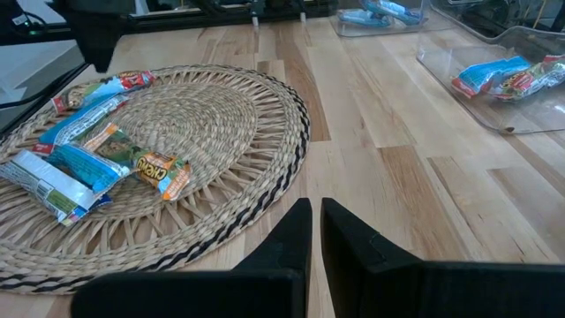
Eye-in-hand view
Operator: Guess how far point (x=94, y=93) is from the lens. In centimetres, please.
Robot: 38.9 centimeters
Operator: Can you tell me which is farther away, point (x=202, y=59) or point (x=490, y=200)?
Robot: Point (x=202, y=59)
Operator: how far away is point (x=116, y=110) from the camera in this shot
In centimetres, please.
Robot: 38.8 centimeters
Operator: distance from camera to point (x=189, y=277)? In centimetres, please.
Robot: 3.4 centimeters
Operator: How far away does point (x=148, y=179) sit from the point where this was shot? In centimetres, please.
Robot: 25.9 centimeters
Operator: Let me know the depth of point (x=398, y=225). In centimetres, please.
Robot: 23.0 centimeters
